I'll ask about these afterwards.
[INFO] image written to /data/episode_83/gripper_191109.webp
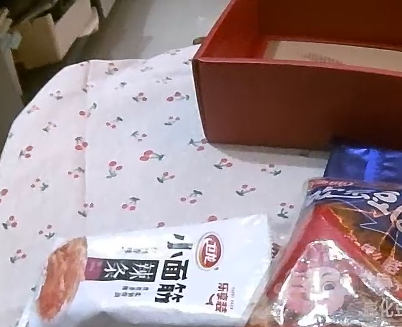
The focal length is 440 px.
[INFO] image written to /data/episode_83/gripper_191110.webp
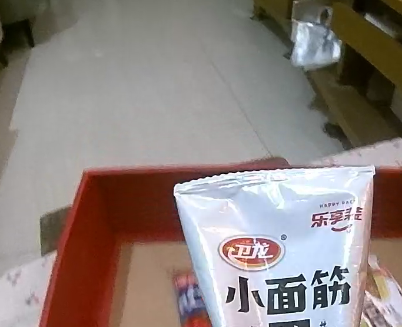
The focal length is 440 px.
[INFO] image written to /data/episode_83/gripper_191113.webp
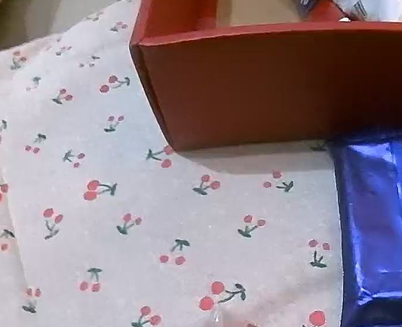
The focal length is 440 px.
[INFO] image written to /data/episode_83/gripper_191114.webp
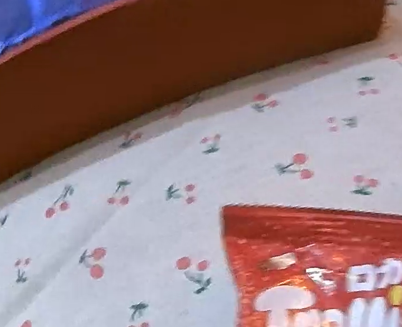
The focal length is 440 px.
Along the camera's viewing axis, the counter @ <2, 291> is nineteen centimetres out.
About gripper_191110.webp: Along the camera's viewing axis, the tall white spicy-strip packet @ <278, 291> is thirteen centimetres out.
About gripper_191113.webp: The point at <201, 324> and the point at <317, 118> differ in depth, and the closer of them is the point at <201, 324>.
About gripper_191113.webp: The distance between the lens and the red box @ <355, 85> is eighteen centimetres.
